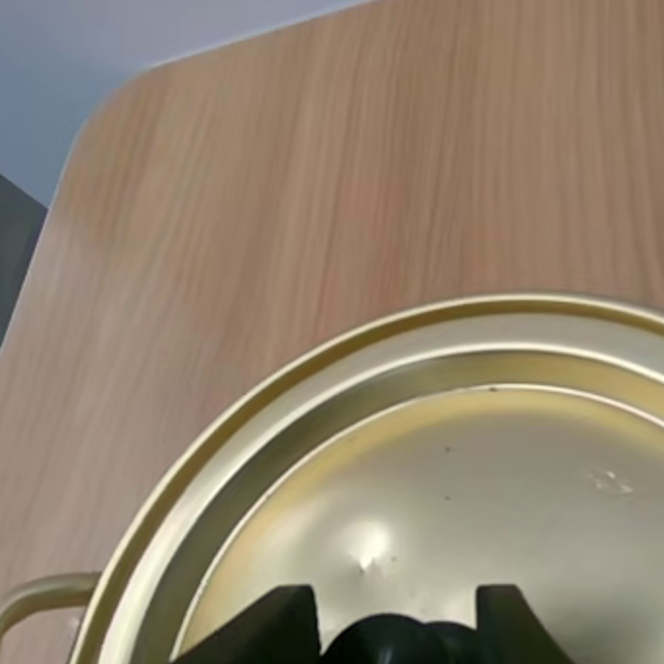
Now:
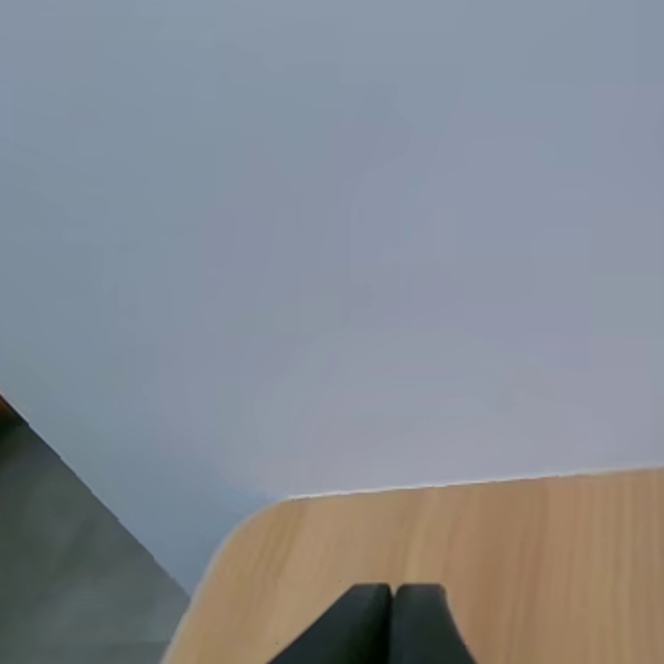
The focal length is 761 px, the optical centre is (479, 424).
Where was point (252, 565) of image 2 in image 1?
[113, 156]
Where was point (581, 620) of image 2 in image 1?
[529, 136]
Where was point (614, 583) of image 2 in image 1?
[572, 83]
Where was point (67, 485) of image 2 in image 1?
[1, 194]
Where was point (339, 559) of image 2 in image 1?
[217, 127]
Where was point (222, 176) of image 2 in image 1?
out of view
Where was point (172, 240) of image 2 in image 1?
out of view
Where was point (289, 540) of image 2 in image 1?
[154, 118]
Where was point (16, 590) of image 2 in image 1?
out of view
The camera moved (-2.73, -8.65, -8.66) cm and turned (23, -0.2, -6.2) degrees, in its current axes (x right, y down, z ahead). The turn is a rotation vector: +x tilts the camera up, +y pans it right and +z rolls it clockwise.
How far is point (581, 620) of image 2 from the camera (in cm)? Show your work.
Match in image 1: (529, 136)
Lens distortion: small
With the camera's turn undone = (529, 136) rotated by (-23, 0.2, 6.2) degrees = (541, 460)
Disparity in y = 460 - 620 = -160 px
Pixels from centre = 460 - 424 = 36 px
Depth = (focal length * move down - pixels from centre * move ahead) / disparity = (761 * (-8.65) - 36 * (-8.66)) / (-160) = (-6582.65 - (-311.76)) / (-160) = -6270.89 / (-160) = 39.2 cm
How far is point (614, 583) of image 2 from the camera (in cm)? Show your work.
Match in image 1: (572, 83)
Lens distortion: small
With the camera's turn undone = (572, 83) rotated by (-23, 0.2, 6.2) degrees = (584, 419)
Disparity in y = 419 - 583 = -164 px
Pixels from centre = 419 - 424 = -5 px
Depth = (focal length * move down - pixels from centre * move ahead) / disparity = (761 * (-8.65) - (-5) * (-8.66)) / (-164) = (-6582.65 - 43.3) / (-164) = -6625.95 / (-164) = 40.4 cm
